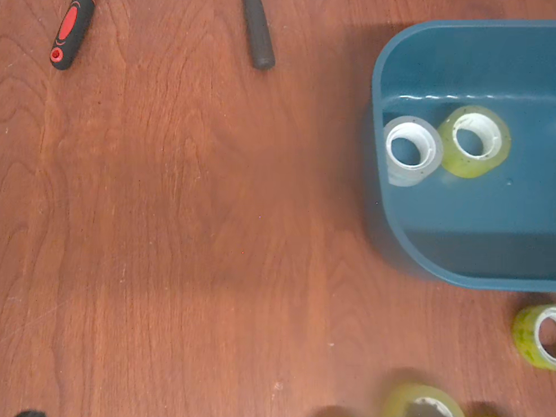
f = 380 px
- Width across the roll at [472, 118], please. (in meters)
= 0.048
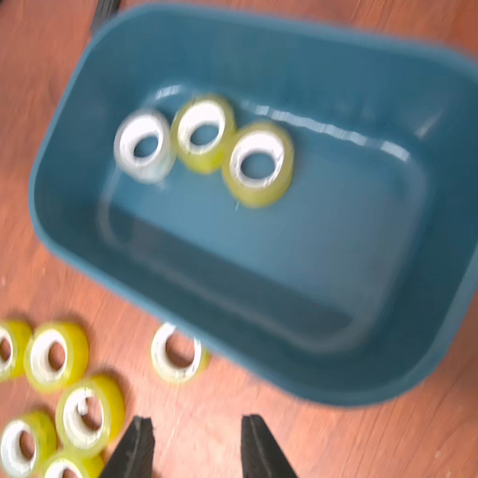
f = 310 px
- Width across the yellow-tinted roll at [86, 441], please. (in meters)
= 0.052
